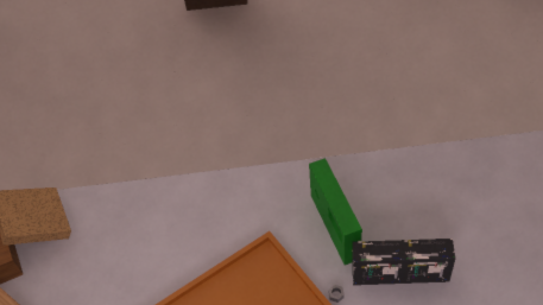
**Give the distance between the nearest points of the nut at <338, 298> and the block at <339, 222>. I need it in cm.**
3.7

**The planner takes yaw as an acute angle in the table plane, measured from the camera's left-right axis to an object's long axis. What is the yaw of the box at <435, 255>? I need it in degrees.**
1

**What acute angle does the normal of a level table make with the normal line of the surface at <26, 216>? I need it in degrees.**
30

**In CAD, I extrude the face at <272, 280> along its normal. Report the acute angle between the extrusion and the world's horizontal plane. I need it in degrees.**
90

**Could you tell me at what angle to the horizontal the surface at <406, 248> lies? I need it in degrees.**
0

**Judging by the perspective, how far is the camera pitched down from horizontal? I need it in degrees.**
52

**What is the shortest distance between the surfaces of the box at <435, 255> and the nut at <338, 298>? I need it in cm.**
1.6

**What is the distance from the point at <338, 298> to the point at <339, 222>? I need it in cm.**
10.2

